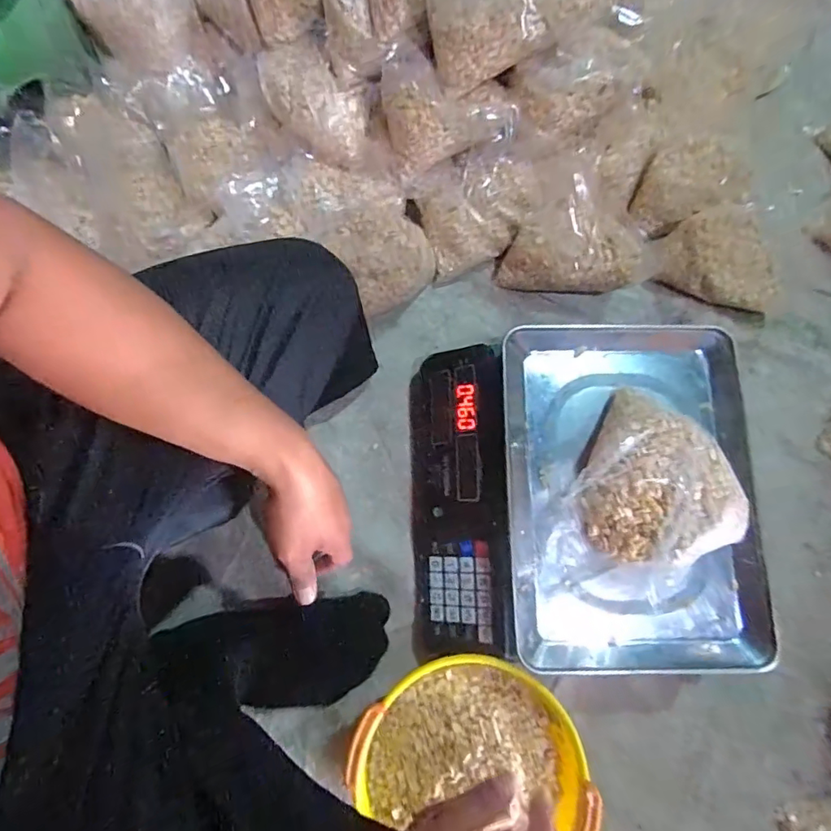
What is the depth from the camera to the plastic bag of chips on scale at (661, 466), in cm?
47.8
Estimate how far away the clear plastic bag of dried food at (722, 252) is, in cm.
62.7
